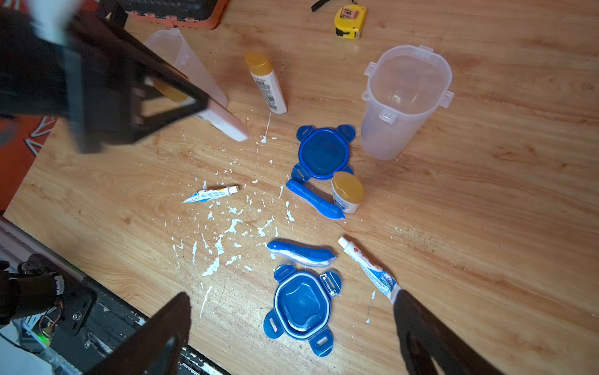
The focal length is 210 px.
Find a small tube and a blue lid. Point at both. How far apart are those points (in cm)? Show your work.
Small tube: at (209, 194), depth ~ 37.3 cm
Blue lid: at (323, 154), depth ~ 36.0 cm
Difference in the image plane ~ 21.1 cm
Depth difference = 37.3 - 36.0 = 1.3 cm
Straight-line distance = sqrt(difference in the image plane**2 + depth difference**2) = sqrt(21.1**2 + 1.3**2) = 21.1 cm
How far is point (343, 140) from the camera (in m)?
0.36
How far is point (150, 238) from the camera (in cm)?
39.8
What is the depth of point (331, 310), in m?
0.31
